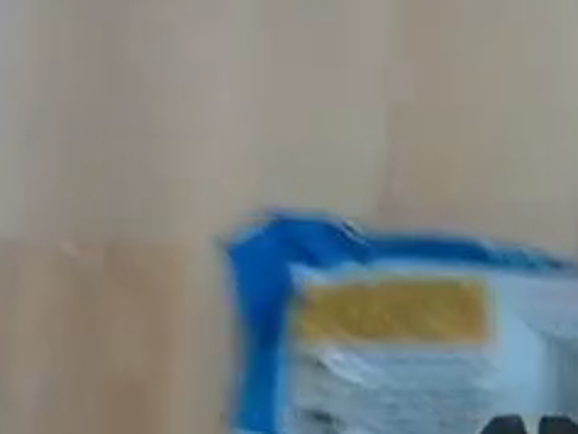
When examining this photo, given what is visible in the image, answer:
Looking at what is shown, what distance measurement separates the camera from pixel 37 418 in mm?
178

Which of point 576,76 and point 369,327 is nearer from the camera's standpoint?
point 369,327

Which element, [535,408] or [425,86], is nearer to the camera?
[535,408]

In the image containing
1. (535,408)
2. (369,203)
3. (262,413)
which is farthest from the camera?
(369,203)

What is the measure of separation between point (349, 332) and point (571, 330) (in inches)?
1.66

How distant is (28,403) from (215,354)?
4.0 cm

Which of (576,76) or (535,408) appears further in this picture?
(576,76)

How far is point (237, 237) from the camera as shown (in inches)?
7.15

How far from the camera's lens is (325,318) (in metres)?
0.154

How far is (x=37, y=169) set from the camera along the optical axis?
0.626ft

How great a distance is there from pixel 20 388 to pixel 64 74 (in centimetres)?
7.0

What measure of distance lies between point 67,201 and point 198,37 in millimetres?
47

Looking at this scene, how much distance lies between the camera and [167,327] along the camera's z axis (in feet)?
0.589

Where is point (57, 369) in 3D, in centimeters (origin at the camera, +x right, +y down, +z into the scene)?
(-4.8, 3.3, 18.0)

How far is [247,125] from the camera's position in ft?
0.616

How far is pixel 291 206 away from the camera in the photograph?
7.18 inches

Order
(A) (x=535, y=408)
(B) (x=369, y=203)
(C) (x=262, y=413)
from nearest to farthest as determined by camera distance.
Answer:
(A) (x=535, y=408) < (C) (x=262, y=413) < (B) (x=369, y=203)

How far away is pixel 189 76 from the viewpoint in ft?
0.630

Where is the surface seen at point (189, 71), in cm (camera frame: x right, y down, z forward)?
(-2.1, -3.2, 19.2)

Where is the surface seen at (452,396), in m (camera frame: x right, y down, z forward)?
(0.029, 0.032, 0.139)

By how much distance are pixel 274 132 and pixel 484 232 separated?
2.07 inches

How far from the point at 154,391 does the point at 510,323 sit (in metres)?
0.080

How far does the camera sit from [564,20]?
185 mm
